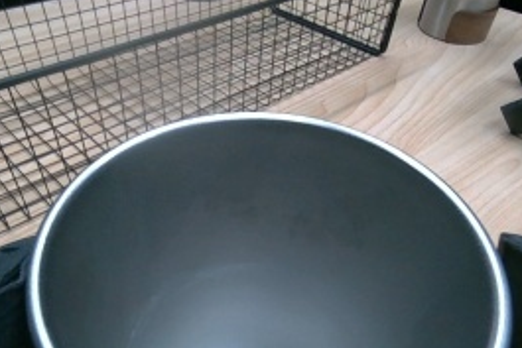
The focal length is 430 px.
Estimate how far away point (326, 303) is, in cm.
13.6
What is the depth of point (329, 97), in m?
0.34
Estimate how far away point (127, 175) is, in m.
0.10
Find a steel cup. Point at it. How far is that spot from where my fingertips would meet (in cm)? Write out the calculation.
Where the fingertips would meet: at (271, 250), depth ≈ 11.4 cm
Steel cup: at (264, 282), depth ≈ 14.4 cm
Forward = object depth − fingertip depth = 14.4 − 11.4 = 3.0 cm
Right of the fingertips ≈ 0.1 cm
Down from the fingertips ≈ 1.3 cm
Total distance = √(forward² + right² + down²) = √(3.0² + 0.1² + 1.3²) = 3.3 cm
